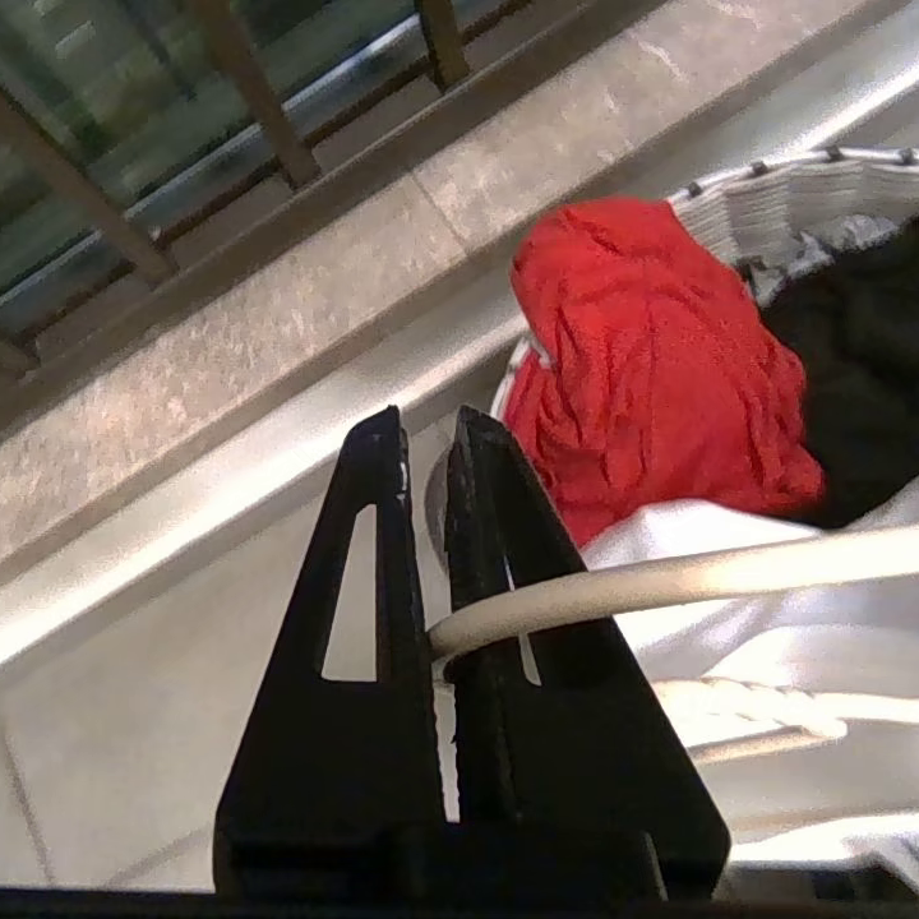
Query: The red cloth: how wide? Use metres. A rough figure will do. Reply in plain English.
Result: Roughly 0.15 m.
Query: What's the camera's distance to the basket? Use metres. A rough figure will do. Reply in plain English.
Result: Maybe 0.54 m.
